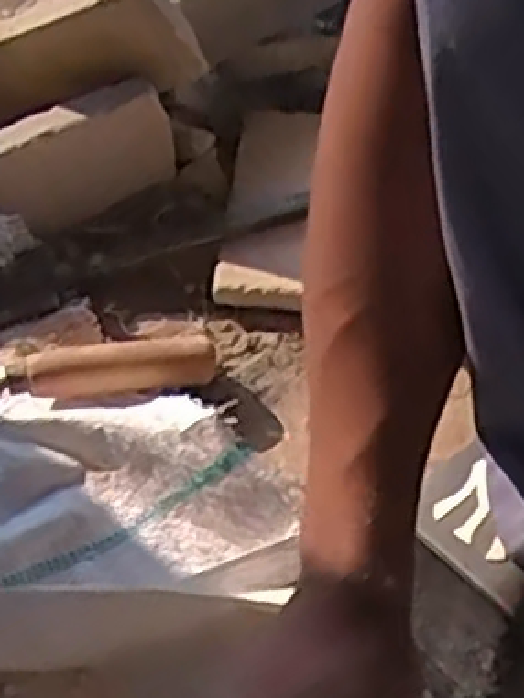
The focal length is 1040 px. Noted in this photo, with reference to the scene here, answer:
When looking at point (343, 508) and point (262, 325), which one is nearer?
point (343, 508)

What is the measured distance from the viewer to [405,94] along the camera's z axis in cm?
41.9

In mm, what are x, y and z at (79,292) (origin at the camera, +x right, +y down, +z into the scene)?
(-131, -40, 741)

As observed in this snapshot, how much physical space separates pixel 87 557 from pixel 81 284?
8.96 inches

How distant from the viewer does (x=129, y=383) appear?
670mm

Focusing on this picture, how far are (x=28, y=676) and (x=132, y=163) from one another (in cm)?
42.5

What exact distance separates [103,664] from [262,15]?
1.858 ft

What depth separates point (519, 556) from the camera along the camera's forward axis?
1.737ft

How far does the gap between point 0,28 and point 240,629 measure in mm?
487

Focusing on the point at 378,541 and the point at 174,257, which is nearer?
the point at 378,541

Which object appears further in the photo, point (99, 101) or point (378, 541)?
point (99, 101)

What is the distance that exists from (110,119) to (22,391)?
23.0cm

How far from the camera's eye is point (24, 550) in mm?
582

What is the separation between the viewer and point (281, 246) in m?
0.76

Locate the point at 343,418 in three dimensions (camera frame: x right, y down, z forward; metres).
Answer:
(0.035, 0.031, 0.451)

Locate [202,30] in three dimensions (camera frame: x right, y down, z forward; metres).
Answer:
(-0.048, -0.250, 0.834)

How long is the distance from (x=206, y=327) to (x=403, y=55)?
34.6 centimetres

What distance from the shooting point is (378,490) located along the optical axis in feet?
1.46

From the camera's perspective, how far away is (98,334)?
28.50 inches

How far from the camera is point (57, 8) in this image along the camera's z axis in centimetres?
76.9

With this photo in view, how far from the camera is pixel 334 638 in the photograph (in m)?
0.45
